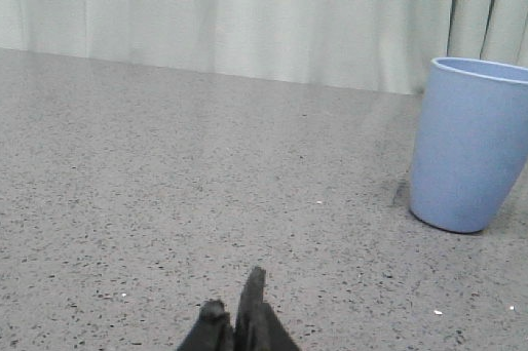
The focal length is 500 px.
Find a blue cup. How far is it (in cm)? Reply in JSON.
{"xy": [486, 110], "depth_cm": 30.1}
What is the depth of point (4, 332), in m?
0.217
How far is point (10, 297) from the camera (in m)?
0.239
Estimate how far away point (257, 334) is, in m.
0.100
